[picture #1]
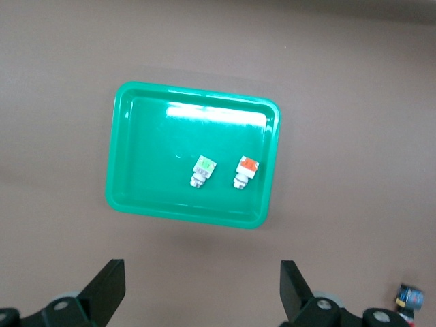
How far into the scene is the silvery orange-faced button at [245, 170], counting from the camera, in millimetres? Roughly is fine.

526

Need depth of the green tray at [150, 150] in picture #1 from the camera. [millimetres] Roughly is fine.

556

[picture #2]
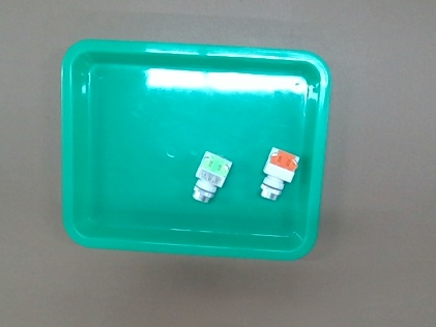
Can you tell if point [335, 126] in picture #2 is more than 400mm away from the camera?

Yes

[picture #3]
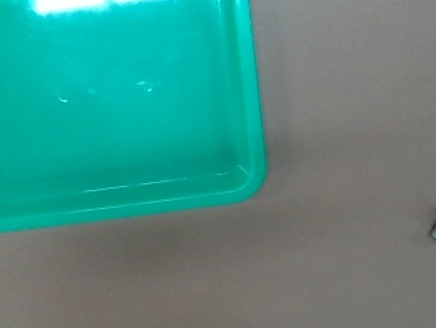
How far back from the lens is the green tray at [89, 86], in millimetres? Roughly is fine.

538

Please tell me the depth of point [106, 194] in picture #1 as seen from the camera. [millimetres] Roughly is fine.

534

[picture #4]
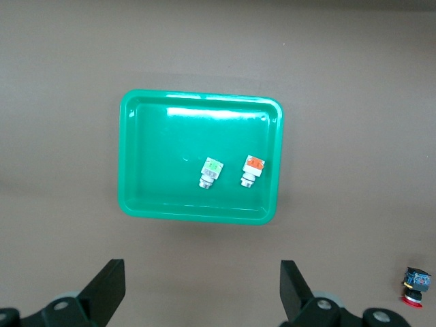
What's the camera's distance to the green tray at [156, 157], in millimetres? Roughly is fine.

571

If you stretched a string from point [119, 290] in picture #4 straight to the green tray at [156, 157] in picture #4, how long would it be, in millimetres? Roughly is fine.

444

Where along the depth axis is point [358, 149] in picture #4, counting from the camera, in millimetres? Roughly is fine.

562

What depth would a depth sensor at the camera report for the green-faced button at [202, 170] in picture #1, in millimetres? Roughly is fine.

528

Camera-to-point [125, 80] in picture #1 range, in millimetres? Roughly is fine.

548

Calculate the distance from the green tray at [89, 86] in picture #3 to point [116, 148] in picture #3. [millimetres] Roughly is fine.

70

